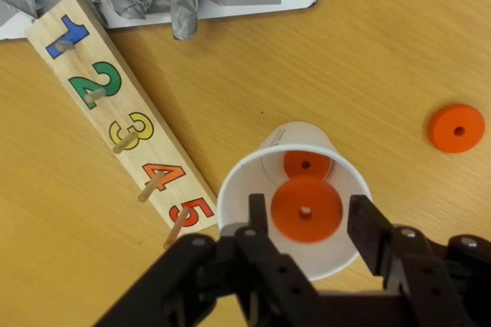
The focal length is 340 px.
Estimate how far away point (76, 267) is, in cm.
36.9
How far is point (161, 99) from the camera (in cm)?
28.9
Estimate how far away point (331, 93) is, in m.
0.267
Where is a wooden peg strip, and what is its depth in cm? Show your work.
Position in the image: (122, 111)
Edges: (101, 137), (152, 102)
Size in pixels = √((152 − 101)² + (137 − 102)²) = 62 px
True size ≈ 5.3 cm
Depth = focal length × true size / size in pixels = 340 × 5.3 / 62 = 29.1 cm
